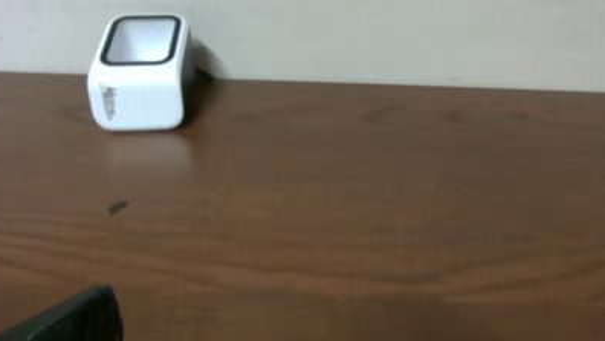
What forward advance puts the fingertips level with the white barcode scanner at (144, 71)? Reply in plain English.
The remaining forward travel before the fingers are even with the white barcode scanner at (144, 71) is 38.9cm.
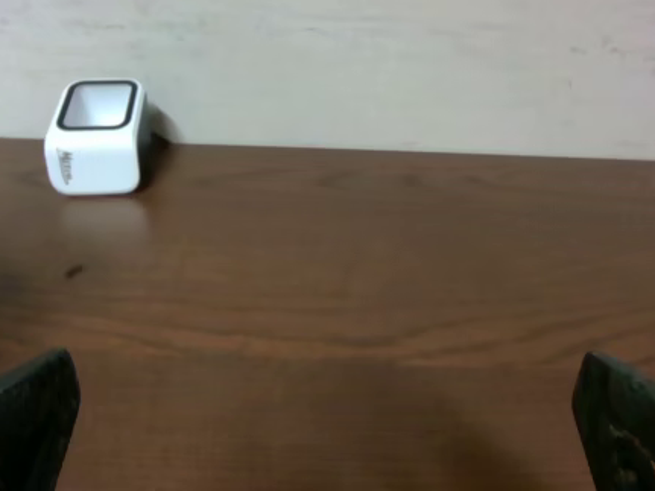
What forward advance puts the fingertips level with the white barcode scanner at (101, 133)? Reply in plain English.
The remaining forward travel before the fingers are even with the white barcode scanner at (101, 133) is 39.1cm.
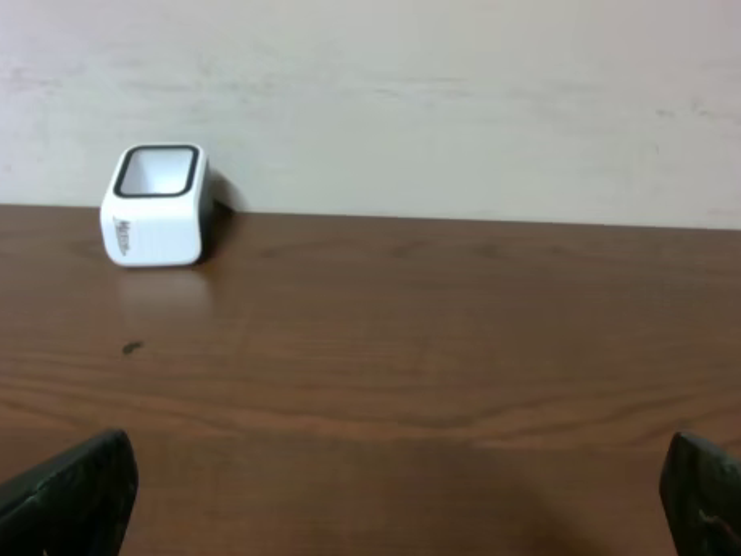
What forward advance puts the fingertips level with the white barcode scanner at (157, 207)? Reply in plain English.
The remaining forward travel before the fingers are even with the white barcode scanner at (157, 207) is 38.6cm.
